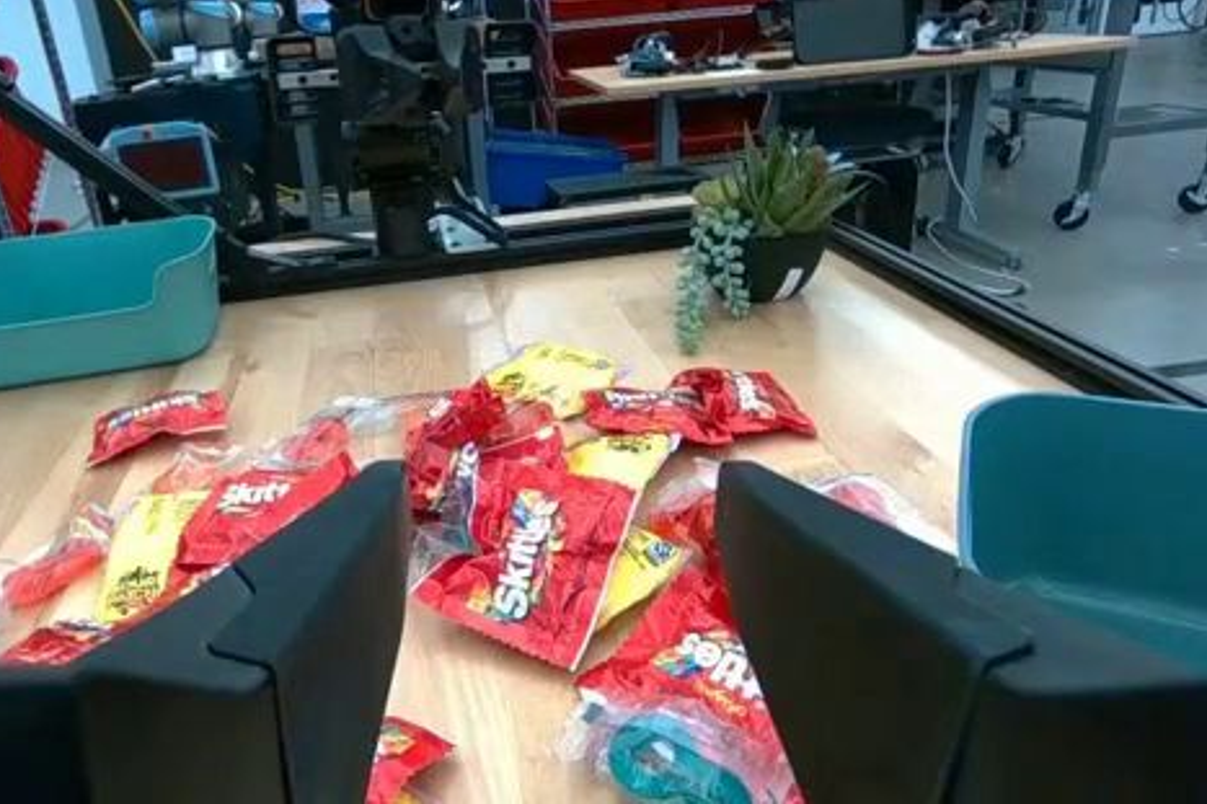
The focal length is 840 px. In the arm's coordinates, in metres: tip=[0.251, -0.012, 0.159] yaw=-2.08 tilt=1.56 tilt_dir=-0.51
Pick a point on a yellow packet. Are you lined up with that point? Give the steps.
Yellow packet: at (158, 515)
Going straight down, the gripper lands: below the image
Offset right in the image: about -0.182 m
Offset up in the image: about 0.242 m
Image right, in the arm's axes = (cos(yaw), sin(yaw)) = (cos(-2.08), sin(-2.08)) = (-0.487, -0.873)
Image up, in the arm's axes = (-sin(yaw), cos(yaw)) = (0.873, -0.487)
Move = offset right * image right + offset up * image up = -0.182 * (-0.487, -0.873) + 0.242 * (0.873, -0.487) = (0.300, 0.041) m
Target = tip + move = (0.251, -0.012) + (0.300, 0.041) = (0.551, 0.029) m
Distance to move = sqrt(0.300^2 + 0.041^2) = 0.303 m
Lined up (within 0.02 m)? 0.303 >= 0.02, so no
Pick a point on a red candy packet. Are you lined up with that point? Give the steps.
Red candy packet: at (187, 412)
Going straight down, the gripper lands: below the image
Offset right in the image: about -0.212 m
Offset up in the image: about 0.366 m
Image right, in the arm's axes = (cos(yaw), sin(yaw)) = (cos(-2.08), sin(-2.08)) = (-0.487, -0.873)
Image up, in the arm's axes = (-sin(yaw), cos(yaw)) = (0.873, -0.487)
Move = offset right * image right + offset up * image up = -0.212 * (-0.487, -0.873) + 0.366 * (0.873, -0.487) = (0.423, 0.007) m
Target = tip + move = (0.251, -0.012) + (0.423, 0.007) = (0.674, -0.005) m
Distance to move = sqrt(0.423^2 + 0.007^2) = 0.423 m
Lined up (within 0.02 m)? 0.423 >= 0.02, so no
